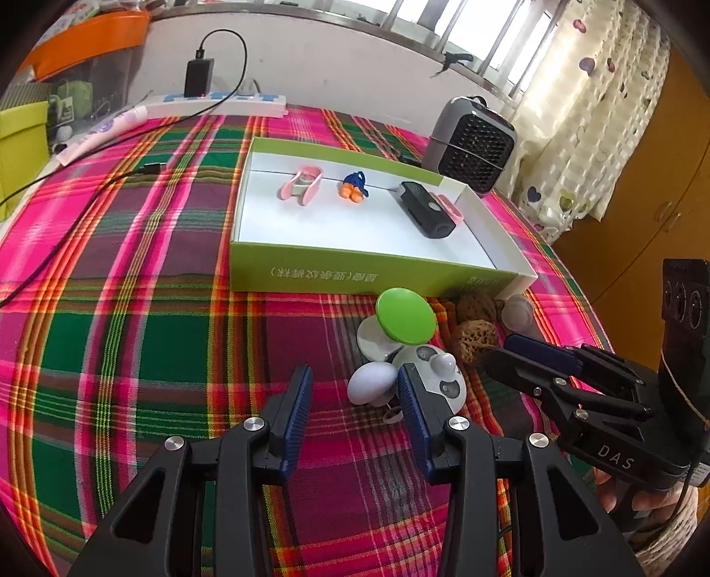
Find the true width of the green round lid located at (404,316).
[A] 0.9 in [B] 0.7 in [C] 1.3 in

C

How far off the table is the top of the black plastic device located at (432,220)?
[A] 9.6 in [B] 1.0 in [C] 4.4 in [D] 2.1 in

B

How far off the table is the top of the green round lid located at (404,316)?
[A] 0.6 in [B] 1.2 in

B

